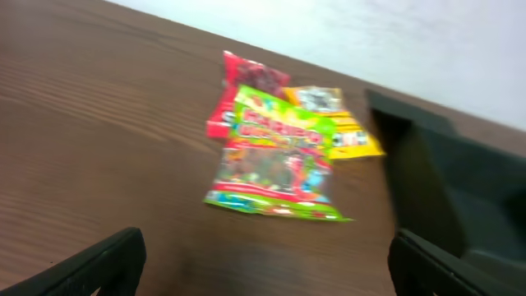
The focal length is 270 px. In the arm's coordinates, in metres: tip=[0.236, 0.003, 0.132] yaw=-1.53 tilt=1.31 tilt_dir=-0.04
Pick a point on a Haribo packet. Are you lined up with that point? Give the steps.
Haribo packet: pixel (274, 168)
Spot straight below the gripper: below the image
Offset right in the image ≈ 0.046 m
Offset up in the image ≈ 0.156 m
Image right, in the arm's axes = (cos(yaw), sin(yaw)) = (cos(-1.53), sin(-1.53)) = (0.041, -0.999)
Image up, in the arm's axes = (-sin(yaw), cos(yaw)) = (0.999, 0.041)
Move = offset right × image right + offset up × image up = 0.046 × (0.041, -0.999) + 0.156 × (0.999, 0.041) = (0.158, -0.040) m
Target = tip + move = (0.236, 0.003) + (0.158, -0.040) = (0.394, -0.037) m
Length of the move = √(0.158² + (-0.040)²) = 0.163 m
Lined up (within 0.02 m)? 0.163 ≥ 0.02, so no
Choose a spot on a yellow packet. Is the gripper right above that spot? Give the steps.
Yellow packet: pixel (355, 144)
Spot straight below the gripper: below the image
Offset right in the image ≈ 0.169 m
Offset up in the image ≈ 0.239 m
Image right, in the arm's axes = (cos(yaw), sin(yaw)) = (cos(-1.53), sin(-1.53)) = (0.041, -0.999)
Image up, in the arm's axes = (-sin(yaw), cos(yaw)) = (0.999, 0.041)
Move = offset right × image right + offset up × image up = 0.169 × (0.041, -0.999) + 0.239 × (0.999, 0.041) = (0.246, -0.159) m
Target = tip + move = (0.236, 0.003) + (0.246, -0.159) = (0.482, -0.156) m
Length of the move = √(0.246² + (-0.159)²) = 0.293 m
Lined up (within 0.02 m)? 0.293 ≥ 0.02, so no
